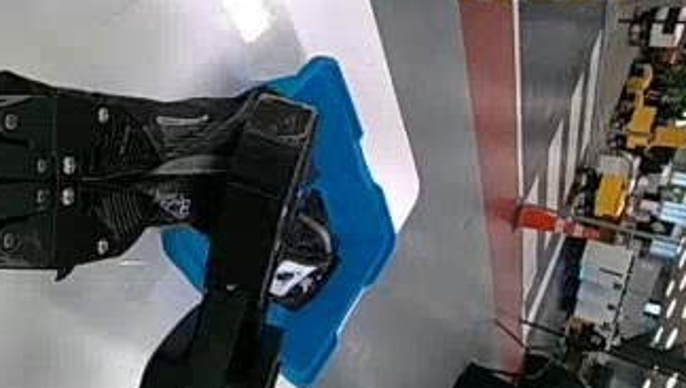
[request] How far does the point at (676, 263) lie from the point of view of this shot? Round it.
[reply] about 7.9 metres
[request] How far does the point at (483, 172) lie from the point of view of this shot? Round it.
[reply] about 3.7 metres
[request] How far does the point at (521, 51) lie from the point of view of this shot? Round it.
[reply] about 3.7 metres
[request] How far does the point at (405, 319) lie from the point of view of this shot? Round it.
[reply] about 3.1 metres
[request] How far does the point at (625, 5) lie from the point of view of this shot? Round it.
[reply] about 7.0 metres
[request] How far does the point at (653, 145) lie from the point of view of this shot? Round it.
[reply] about 8.4 metres
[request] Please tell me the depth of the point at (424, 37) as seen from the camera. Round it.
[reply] about 2.4 metres
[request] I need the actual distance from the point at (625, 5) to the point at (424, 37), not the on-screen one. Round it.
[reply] about 6.2 metres
